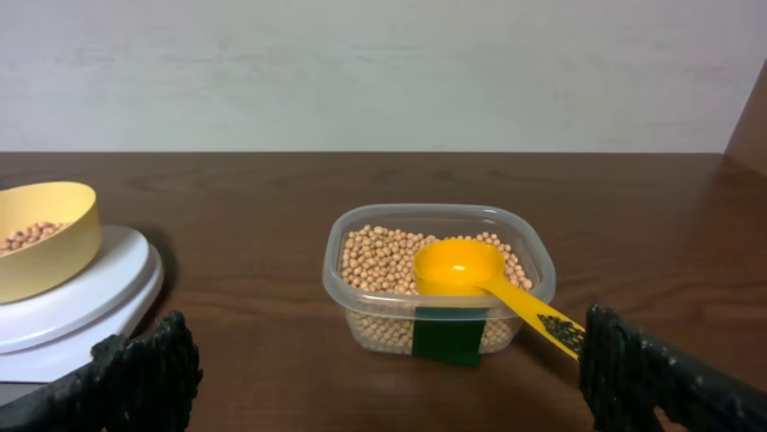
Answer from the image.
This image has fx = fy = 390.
the scale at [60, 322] axial distance ahead of gripper ... 13.7 cm
the pale yellow bowl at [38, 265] axial distance ahead of gripper ... 15.0 cm
the yellow scoop axial distance ahead of gripper ... 17.1 cm
the scale side relative to gripper (left/right) ... left
